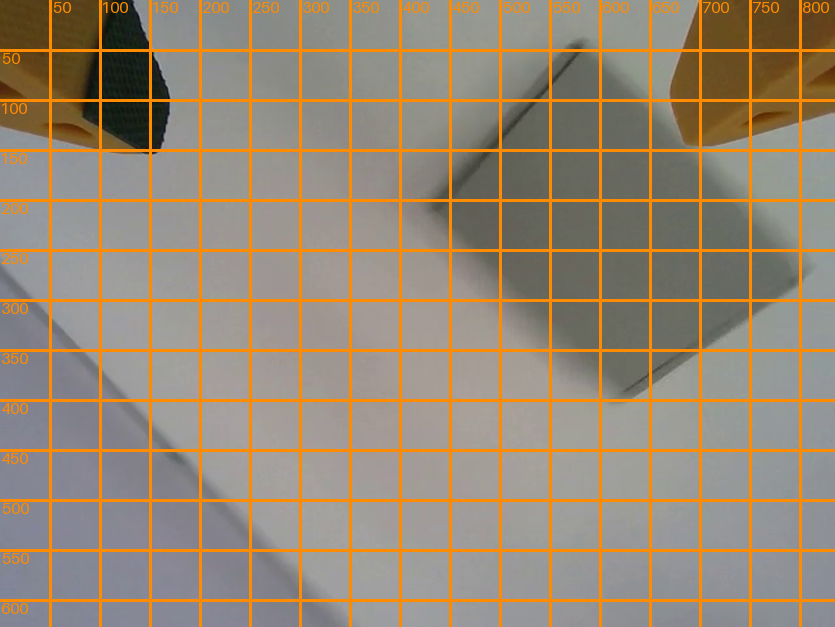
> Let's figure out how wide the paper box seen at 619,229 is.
I'd put it at 0.163 m.
